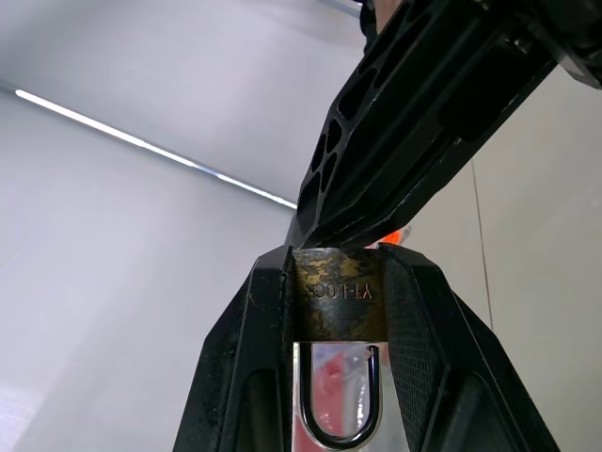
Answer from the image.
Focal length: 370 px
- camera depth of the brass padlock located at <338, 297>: 94 millimetres
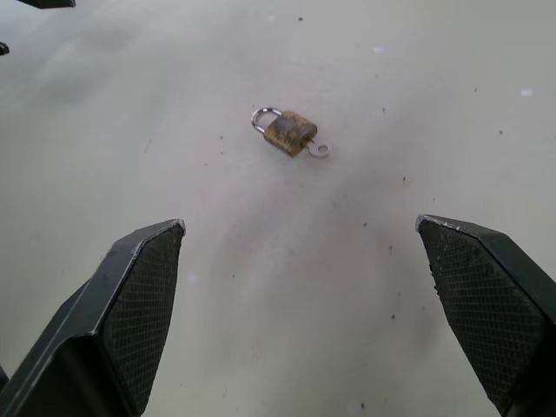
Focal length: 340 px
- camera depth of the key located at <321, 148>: 194 millimetres
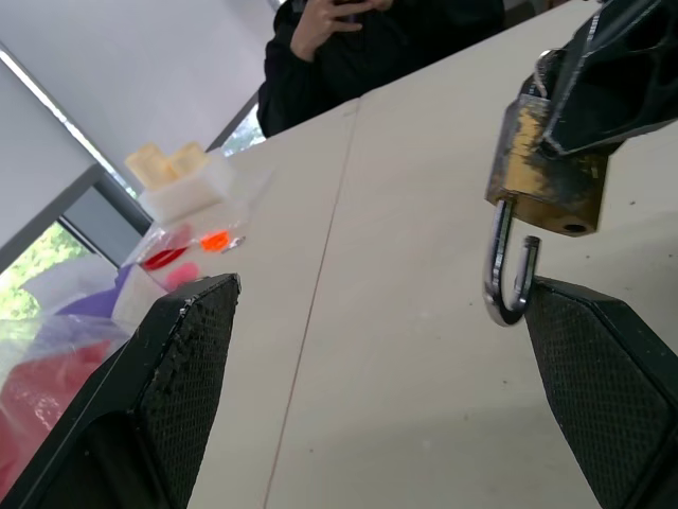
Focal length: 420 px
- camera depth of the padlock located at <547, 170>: 90 millimetres
